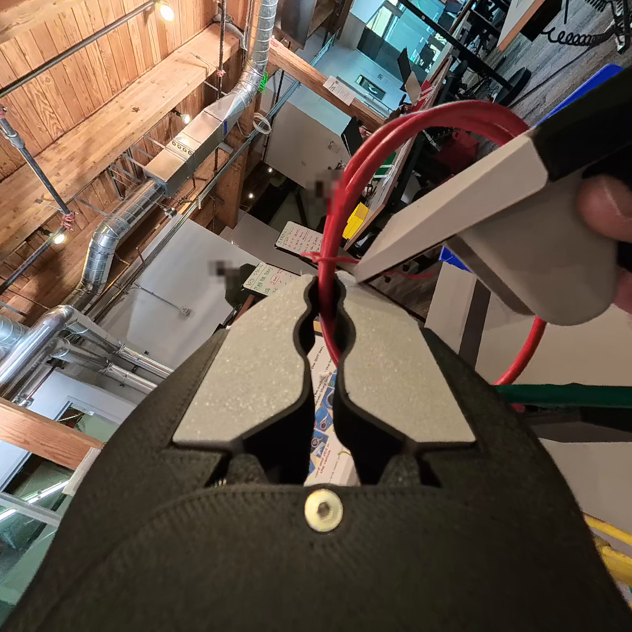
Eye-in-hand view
Operator: From where this photo was taken, how far away is point column 88, row 268?
A. 1.3 feet
B. 2.6 feet
C. 5.1 feet
D. 10.1 feet
Robot: D
Operator: Seen from the camera, which is farther off, point column 579, row 418 or point column 482, row 89?
A. point column 482, row 89
B. point column 579, row 418
Robot: A
Operator: Say the depth of point column 134, row 168.
A. 2.8 feet
B. 12.5 feet
C. 26.5 feet
D. 5.9 feet
Robot: B
Operator: Determine the distance from point column 224, row 442 to point column 100, row 179.
A. 14.8 feet
B. 26.1 feet
Robot: A
Operator: What's the distance to point column 631, row 526 from the camera position?
A. 0.8 feet
B. 0.4 feet
Robot: A
